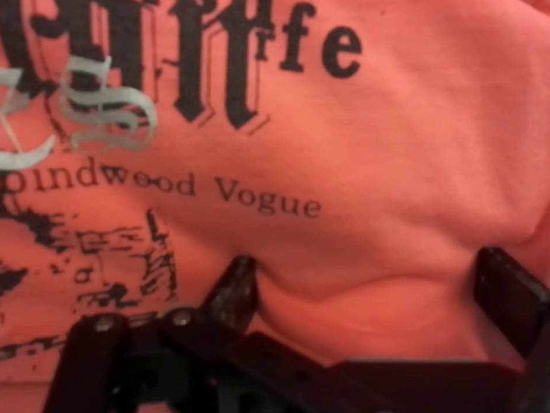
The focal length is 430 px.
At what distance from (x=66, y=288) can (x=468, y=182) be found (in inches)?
5.20

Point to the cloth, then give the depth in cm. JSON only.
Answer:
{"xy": [415, 148], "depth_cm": 13.0}

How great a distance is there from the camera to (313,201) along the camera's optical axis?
0.129 m

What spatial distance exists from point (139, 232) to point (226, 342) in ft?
0.165

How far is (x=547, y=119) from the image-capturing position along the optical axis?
0.442 ft

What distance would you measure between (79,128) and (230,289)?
0.061 metres

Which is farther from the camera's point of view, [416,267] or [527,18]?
[416,267]

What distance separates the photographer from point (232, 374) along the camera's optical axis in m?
0.095

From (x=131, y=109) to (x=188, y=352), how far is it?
0.211ft

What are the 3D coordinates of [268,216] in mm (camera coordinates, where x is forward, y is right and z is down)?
(133, -2, 3)

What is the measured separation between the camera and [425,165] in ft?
0.432

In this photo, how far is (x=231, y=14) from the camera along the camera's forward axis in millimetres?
109

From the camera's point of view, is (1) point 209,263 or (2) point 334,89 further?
(1) point 209,263

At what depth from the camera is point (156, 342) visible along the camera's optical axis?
0.112 meters

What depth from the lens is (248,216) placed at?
0.438 feet

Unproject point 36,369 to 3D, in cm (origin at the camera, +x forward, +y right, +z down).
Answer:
(14.4, -8.0, 5.5)

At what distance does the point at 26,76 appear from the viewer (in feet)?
0.352

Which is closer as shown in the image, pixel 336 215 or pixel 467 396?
pixel 467 396
